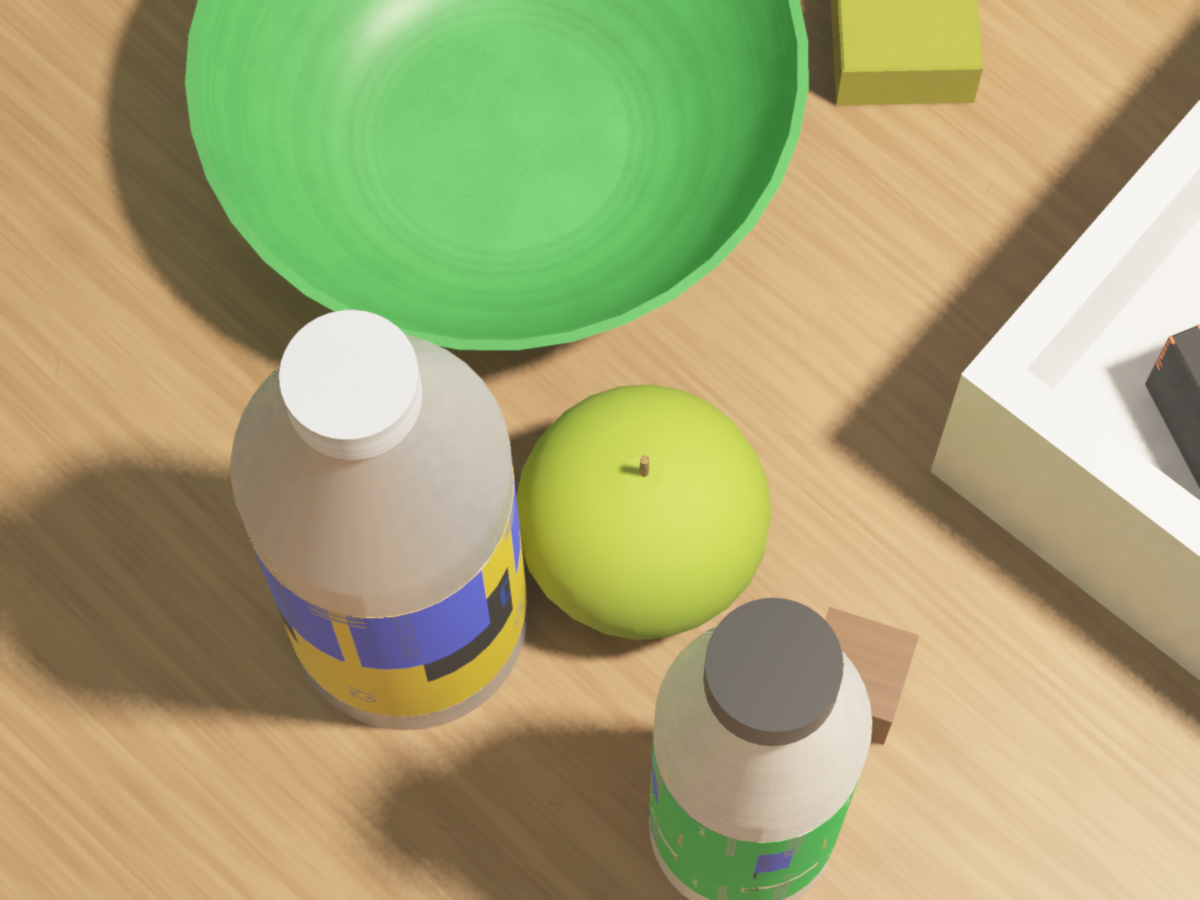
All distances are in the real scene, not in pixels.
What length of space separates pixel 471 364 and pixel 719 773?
0.681ft

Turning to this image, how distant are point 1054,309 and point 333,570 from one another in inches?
8.20

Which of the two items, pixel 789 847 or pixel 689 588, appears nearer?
pixel 789 847

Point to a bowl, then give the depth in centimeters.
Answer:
(496,151), 80.7 centimeters

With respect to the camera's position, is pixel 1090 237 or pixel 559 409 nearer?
pixel 1090 237

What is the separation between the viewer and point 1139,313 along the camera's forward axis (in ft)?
2.590

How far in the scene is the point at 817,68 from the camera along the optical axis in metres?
0.821

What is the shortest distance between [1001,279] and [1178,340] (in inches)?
2.67

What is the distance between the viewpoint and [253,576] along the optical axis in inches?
30.20

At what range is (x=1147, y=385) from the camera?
77.9 cm

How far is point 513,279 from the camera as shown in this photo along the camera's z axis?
2.597 ft

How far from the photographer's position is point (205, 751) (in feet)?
2.461

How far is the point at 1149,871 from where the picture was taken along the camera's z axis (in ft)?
2.418

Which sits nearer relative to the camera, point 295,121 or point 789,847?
point 789,847

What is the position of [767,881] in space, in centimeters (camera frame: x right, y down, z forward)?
(4.2, 10.9, 68.8)

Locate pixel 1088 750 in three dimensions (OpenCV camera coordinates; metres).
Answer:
(0.134, 0.082, 0.749)

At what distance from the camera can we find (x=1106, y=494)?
700 millimetres

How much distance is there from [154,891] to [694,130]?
0.874 feet
